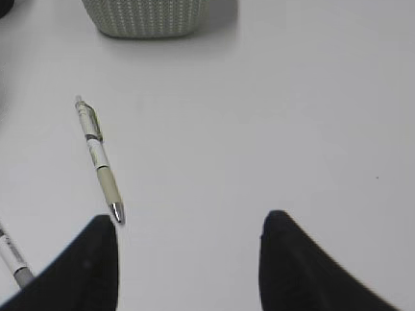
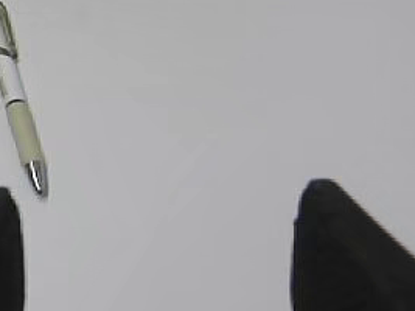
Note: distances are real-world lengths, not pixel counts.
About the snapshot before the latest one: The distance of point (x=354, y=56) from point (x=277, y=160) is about 17 cm.
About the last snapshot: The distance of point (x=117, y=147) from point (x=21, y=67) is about 7 cm.
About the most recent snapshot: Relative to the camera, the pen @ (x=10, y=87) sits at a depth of 40 cm.
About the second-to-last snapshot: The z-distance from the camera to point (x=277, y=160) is 42 cm.
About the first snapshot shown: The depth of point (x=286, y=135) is 44 cm.
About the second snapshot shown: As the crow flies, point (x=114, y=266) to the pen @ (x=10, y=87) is 11 cm.
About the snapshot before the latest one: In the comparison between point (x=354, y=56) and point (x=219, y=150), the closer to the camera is point (x=219, y=150).
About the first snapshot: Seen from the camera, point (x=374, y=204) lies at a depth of 40 cm.
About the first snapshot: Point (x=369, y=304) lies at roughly 8 cm from the camera.
